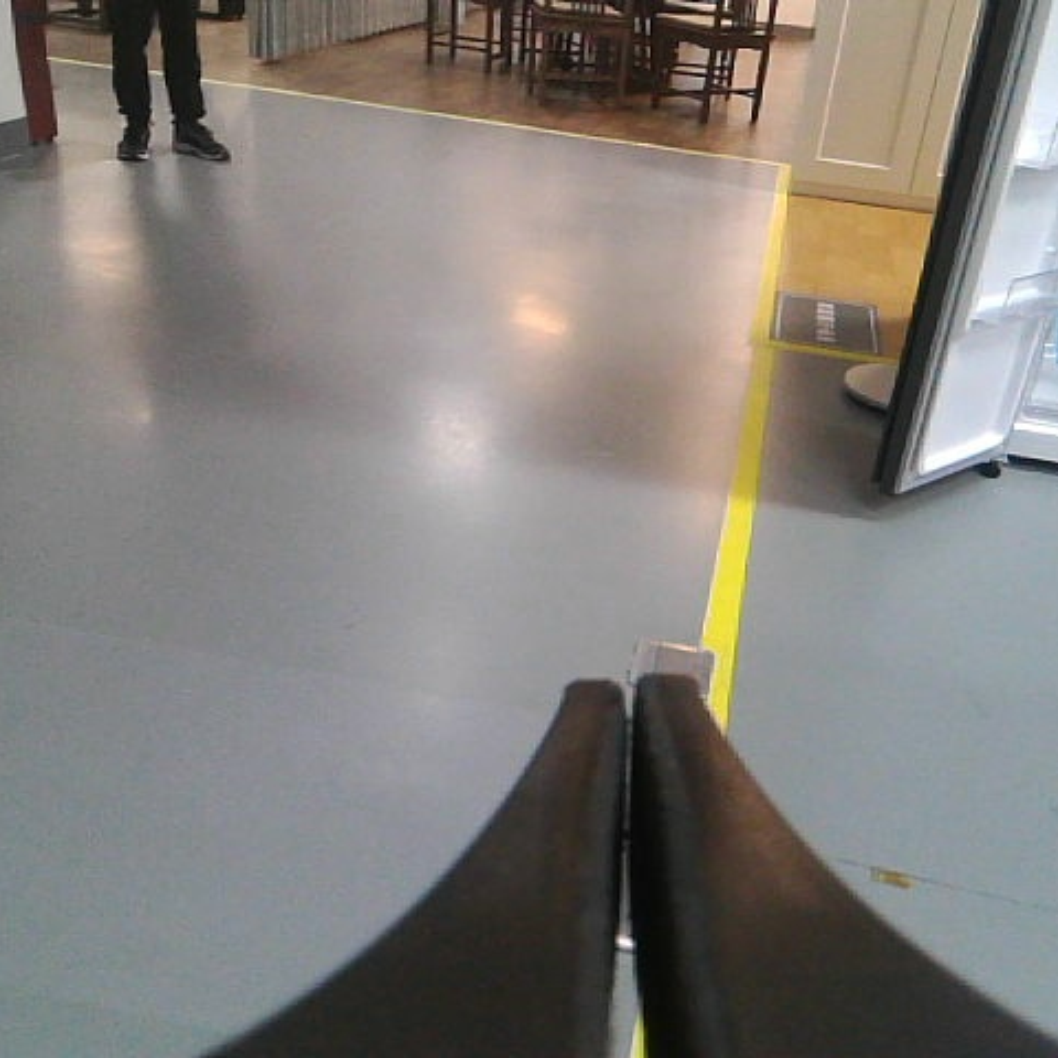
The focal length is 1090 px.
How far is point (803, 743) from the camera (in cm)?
148.3
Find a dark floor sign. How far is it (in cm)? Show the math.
Position in the image: (810, 320)
Edges: (777, 315), (875, 330)
Span in the image = √((875 - 777)² + (330 - 315)²) = 99 px
Actual span ≈ 27.4 cm
Distance = focal length × actual span / span in the image = 1090 × 27.4 / 99 = 301.7 cm
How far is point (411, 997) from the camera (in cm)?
6.3
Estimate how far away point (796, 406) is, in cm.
250.6
